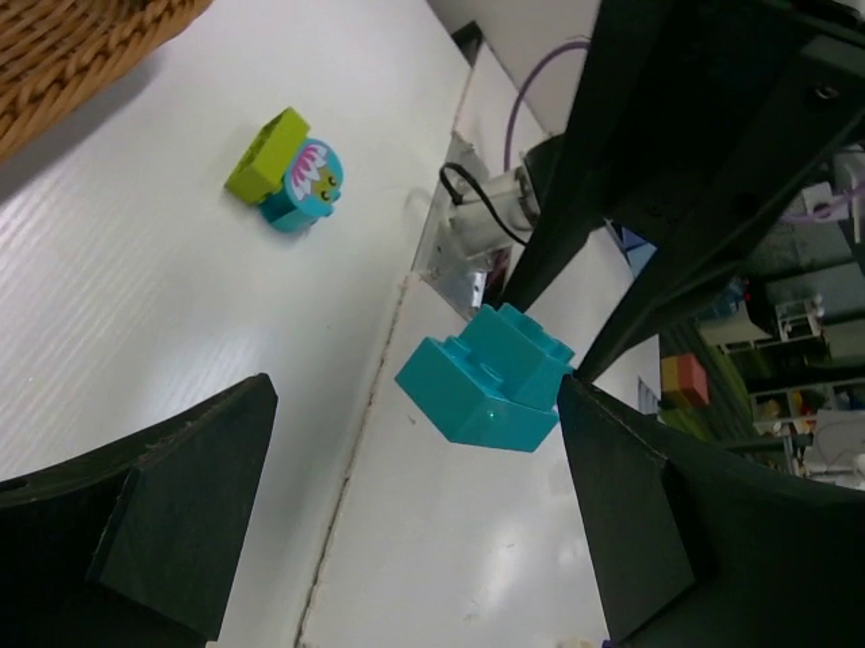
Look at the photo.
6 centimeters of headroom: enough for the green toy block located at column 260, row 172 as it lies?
Yes

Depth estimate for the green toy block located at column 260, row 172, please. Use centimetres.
31.8

